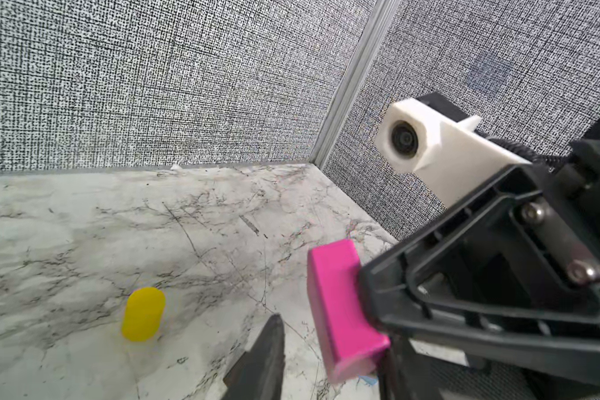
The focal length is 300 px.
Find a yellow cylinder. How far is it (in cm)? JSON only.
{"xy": [142, 314], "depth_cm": 25.3}
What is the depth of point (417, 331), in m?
0.078
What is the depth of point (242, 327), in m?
0.315
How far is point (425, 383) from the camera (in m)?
0.065
